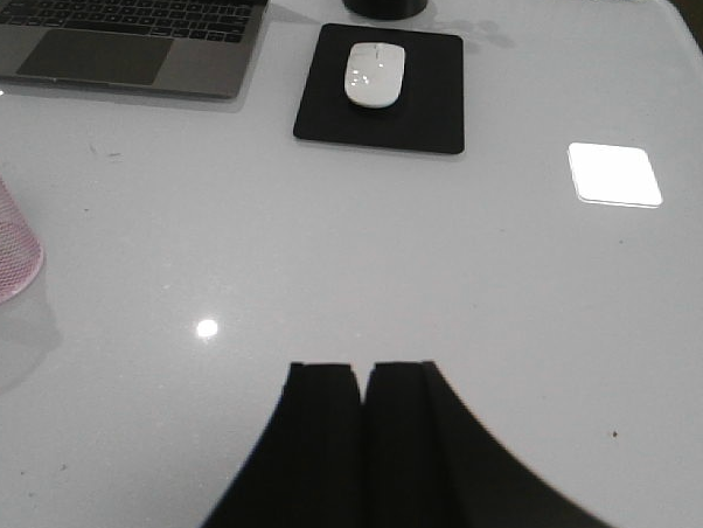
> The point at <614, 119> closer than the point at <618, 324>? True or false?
false
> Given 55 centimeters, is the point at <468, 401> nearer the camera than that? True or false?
true
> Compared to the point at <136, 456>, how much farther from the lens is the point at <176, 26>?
28 centimeters
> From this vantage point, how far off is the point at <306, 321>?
42 centimeters
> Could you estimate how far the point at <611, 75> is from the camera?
63 centimeters
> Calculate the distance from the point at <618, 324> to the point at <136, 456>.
34 centimeters
